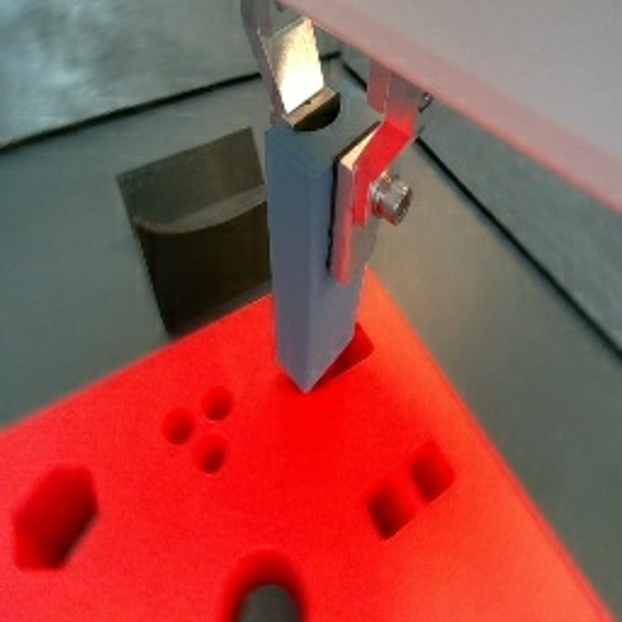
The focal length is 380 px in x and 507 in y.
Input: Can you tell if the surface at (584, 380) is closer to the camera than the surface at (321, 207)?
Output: No
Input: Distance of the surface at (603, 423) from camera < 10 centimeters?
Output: No
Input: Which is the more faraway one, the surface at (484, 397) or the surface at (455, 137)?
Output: The surface at (455, 137)
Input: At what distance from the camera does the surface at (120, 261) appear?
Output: 30.3 centimeters
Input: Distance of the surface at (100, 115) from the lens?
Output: 39.5 centimeters
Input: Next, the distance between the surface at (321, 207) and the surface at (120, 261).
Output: 23.6 centimeters
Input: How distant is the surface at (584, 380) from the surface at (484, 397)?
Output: 7.7 centimeters
